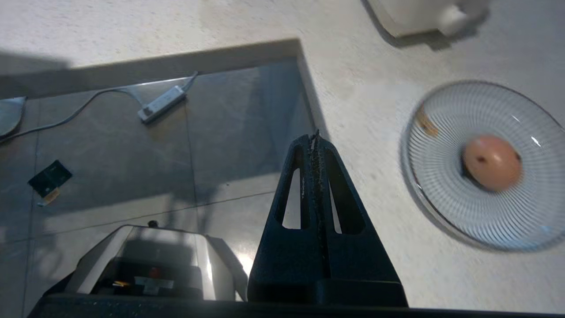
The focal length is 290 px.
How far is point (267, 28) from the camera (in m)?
0.37
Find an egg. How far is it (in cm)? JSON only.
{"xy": [491, 162], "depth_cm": 27.4}
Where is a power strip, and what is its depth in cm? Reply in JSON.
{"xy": [161, 102], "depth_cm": 125.6}
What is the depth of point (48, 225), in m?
1.08
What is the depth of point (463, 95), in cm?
32.9
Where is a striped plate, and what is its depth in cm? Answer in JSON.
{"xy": [446, 185], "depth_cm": 29.9}
